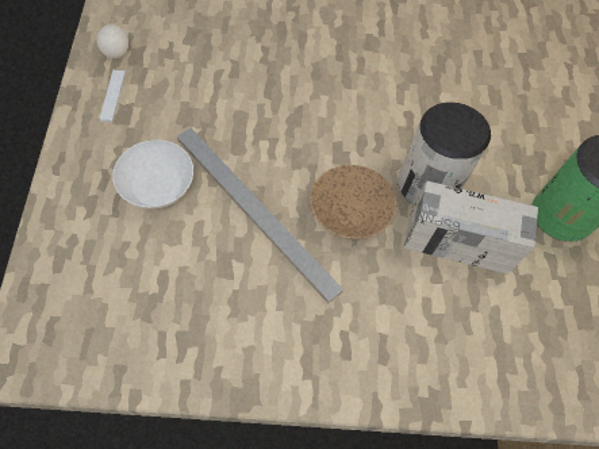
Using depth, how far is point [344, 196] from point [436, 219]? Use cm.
13

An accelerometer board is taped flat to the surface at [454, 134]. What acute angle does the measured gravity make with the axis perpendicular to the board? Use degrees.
0

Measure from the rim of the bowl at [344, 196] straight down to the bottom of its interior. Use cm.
2

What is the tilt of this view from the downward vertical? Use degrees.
29

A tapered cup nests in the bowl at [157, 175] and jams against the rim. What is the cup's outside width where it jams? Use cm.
9

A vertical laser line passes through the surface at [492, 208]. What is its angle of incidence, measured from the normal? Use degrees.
0

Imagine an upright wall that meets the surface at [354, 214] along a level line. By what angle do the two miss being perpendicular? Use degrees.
0

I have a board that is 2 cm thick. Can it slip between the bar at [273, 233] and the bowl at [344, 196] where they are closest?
yes

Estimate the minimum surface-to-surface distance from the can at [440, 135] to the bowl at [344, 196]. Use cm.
2

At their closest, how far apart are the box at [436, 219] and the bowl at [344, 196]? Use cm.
2

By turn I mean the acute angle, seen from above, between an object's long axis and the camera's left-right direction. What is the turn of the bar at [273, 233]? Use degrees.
49

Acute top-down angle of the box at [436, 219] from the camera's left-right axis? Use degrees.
15

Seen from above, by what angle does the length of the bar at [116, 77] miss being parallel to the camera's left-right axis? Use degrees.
87

